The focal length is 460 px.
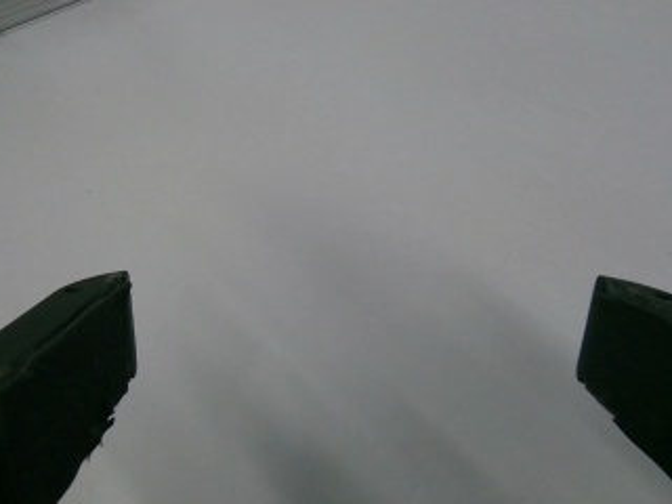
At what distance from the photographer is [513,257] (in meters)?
0.167

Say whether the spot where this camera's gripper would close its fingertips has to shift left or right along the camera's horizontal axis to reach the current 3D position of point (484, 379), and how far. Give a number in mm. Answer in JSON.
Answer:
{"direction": "right", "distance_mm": 42}

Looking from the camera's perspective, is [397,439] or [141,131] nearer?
[397,439]

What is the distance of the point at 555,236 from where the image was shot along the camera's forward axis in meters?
0.172

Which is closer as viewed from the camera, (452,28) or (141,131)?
(141,131)

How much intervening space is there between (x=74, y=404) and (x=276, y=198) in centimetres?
12.6

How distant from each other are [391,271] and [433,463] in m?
0.063

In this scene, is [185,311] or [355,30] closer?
[185,311]

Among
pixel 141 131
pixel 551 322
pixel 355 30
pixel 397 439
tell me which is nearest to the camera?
pixel 397 439

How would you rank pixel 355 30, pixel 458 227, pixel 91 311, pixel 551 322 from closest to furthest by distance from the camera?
pixel 91 311
pixel 551 322
pixel 458 227
pixel 355 30

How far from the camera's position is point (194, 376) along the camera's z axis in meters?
0.140

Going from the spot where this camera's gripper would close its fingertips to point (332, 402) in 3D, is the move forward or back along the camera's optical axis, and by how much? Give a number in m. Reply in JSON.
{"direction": "forward", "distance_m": 0.023}

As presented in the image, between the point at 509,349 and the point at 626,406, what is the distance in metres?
0.063

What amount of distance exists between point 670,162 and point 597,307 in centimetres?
14.6

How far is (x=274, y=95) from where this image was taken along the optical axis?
0.733 ft

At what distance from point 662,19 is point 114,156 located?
0.296m

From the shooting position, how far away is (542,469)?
0.126 meters

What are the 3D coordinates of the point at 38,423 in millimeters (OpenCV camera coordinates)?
(-40, 23, 59)

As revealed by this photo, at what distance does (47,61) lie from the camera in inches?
9.66

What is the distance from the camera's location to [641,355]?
79mm

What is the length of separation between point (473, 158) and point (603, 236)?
58 mm

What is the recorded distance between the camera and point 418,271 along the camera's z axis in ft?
0.535

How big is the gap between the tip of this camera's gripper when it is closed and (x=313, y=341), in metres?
0.041

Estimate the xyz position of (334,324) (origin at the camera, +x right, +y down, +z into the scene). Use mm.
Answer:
(-1, 24, 151)

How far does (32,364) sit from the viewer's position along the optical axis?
2.30 inches

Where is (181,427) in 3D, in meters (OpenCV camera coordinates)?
(-0.045, 0.052, 0.131)

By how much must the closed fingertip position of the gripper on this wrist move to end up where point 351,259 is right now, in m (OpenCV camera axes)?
(0.003, -0.006, 0.054)
